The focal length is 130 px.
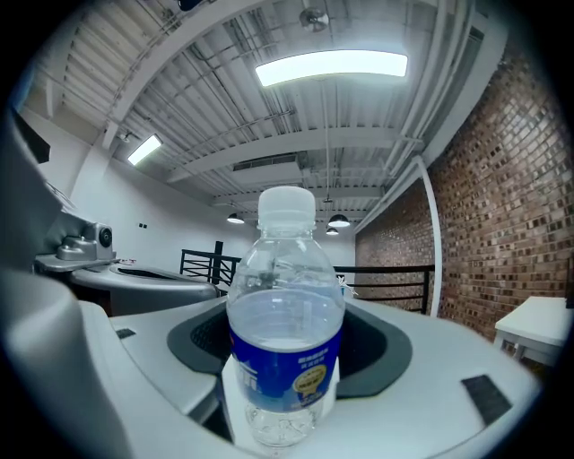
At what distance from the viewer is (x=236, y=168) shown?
8.147 feet

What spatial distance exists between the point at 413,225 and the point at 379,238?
54.55 inches

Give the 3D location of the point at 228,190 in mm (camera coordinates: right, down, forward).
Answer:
(-1787, -1163, 3888)

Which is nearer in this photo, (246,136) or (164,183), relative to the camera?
(246,136)

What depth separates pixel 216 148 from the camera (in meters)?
2.178

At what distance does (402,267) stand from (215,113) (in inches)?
124.81

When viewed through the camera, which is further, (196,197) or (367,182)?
(196,197)

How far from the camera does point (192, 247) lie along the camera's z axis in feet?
11.949

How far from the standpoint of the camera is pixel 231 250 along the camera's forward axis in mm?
5250

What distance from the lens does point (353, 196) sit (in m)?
3.106

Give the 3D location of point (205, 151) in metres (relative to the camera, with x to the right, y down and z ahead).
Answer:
(-1.588, -1.524, 2.225)

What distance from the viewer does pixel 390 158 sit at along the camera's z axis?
5.187 feet

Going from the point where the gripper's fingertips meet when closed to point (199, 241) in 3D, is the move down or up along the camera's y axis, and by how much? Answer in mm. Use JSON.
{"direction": "down", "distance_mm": 370}

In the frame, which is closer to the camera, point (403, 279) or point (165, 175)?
point (403, 279)

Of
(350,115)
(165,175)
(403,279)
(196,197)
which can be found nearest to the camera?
(350,115)

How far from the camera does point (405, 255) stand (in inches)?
75.97

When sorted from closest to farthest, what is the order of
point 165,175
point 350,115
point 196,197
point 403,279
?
point 350,115 < point 403,279 < point 165,175 < point 196,197

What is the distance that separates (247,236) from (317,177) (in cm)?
435.2

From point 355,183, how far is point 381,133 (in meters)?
1.604

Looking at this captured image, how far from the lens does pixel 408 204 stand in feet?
6.220

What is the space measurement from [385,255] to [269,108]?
361.4cm

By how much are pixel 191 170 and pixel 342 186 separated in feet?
11.692

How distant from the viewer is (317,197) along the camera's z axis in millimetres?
3390

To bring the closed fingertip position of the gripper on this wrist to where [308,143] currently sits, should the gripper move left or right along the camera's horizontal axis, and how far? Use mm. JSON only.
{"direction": "right", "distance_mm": 334}

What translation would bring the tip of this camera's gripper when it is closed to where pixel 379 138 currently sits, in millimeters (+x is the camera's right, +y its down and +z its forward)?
(1293, -1295, 1342)

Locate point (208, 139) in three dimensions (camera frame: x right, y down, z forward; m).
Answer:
(-1.368, -1.563, 1.933)

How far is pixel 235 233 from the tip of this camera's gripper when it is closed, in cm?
572.1
